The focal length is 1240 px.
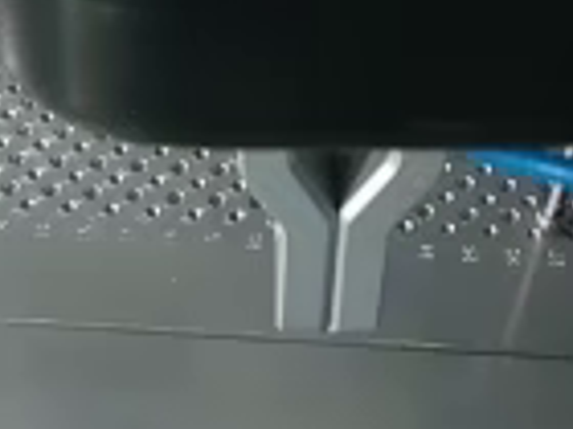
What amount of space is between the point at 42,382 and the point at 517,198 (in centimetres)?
24.3

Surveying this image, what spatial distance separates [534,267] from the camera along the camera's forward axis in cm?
57.6

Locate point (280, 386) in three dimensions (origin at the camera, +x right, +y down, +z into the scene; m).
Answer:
(-0.003, 0.073, 0.525)

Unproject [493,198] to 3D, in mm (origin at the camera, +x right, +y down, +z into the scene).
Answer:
(99, -8, 604)

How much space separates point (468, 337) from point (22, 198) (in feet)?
0.719

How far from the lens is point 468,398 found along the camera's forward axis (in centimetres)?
52.6

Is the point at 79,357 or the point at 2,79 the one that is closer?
the point at 79,357

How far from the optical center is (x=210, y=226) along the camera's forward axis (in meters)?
0.583

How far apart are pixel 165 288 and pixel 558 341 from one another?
175 mm

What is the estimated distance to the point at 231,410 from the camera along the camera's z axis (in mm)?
516

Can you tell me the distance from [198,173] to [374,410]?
156mm

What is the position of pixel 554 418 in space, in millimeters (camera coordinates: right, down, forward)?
(112, 86, 522)

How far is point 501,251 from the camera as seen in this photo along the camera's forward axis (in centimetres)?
58.2

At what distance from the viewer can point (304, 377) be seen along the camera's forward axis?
52.9 cm

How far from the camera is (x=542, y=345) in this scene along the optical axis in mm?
547

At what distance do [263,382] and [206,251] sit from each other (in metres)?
0.077

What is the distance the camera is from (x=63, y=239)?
573 mm

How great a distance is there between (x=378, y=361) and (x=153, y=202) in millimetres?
136

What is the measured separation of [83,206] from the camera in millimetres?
587
